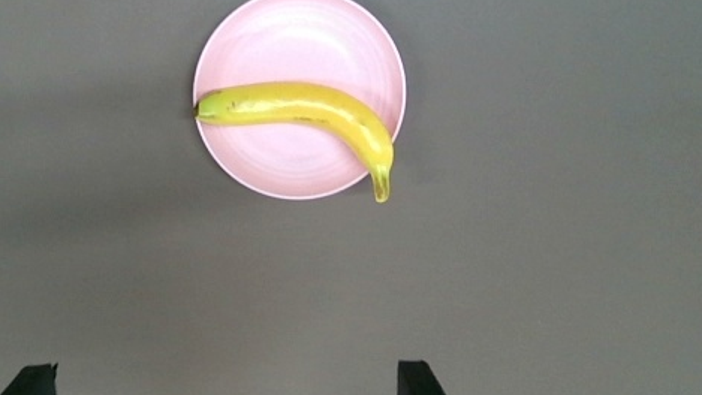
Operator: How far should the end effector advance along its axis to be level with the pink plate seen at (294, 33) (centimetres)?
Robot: Around 39.6 centimetres to go.
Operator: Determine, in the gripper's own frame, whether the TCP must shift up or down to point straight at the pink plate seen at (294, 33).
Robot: In the gripper frame, the vertical direction toward the pink plate seen at (294, 33) is up.
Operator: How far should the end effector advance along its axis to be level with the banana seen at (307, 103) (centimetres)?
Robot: Around 37.2 centimetres to go.
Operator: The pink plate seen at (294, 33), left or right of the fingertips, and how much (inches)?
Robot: Roughly 1.6 inches right for the pink plate seen at (294, 33).
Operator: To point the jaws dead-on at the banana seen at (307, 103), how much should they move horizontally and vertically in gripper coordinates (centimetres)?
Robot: In the gripper's own frame, pointing the fingers straight at the banana seen at (307, 103) calls for a shift of 5.2 centimetres right and 7.0 centimetres up.
